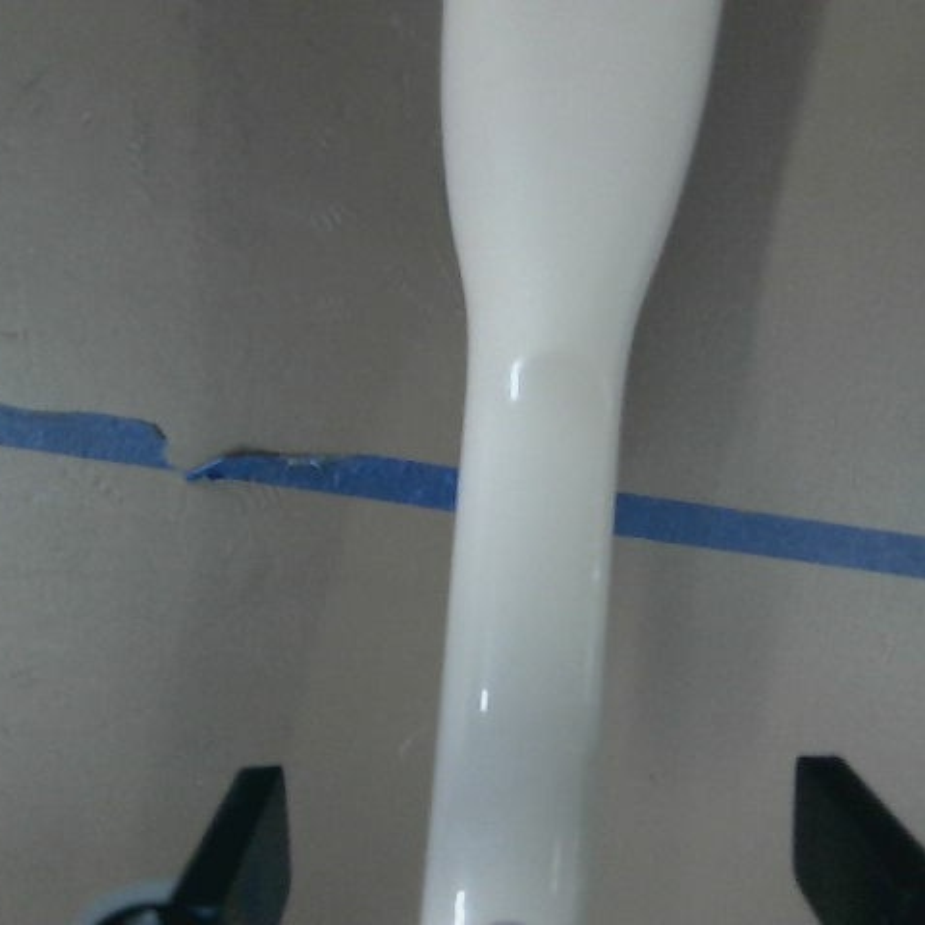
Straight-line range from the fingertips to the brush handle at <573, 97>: 4.5 inches.
